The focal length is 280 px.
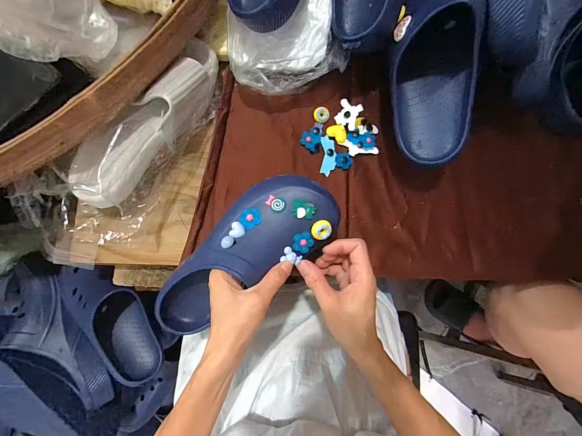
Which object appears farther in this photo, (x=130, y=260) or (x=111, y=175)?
(x=130, y=260)

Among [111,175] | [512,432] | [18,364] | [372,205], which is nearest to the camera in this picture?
[111,175]

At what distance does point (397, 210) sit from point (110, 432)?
2.119ft

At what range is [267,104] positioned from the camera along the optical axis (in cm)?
45.0

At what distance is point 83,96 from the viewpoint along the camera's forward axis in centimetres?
30.0

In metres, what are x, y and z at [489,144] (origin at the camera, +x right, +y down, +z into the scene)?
(0.327, -0.120, 0.466)

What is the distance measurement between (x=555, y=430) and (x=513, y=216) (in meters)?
1.22

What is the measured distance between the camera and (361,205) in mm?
434

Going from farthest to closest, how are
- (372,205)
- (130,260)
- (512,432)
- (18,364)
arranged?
(512,432)
(18,364)
(372,205)
(130,260)

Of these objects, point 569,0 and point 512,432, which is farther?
point 512,432

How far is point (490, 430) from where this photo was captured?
103.7cm

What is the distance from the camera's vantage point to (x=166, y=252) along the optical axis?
1.297 ft

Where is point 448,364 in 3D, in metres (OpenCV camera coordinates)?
(0.590, 0.550, 1.060)

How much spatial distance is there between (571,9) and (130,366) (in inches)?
32.49

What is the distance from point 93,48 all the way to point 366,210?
429 mm

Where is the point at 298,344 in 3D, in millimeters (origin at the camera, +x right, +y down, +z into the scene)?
(12, 194, 436)

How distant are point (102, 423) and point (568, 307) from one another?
2.646 ft

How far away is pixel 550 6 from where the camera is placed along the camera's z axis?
0.36 metres

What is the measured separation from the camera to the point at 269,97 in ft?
1.48

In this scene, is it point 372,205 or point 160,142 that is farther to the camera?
point 372,205

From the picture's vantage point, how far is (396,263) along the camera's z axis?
16.59 inches

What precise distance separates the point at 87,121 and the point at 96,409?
0.48 meters

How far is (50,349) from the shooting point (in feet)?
1.58
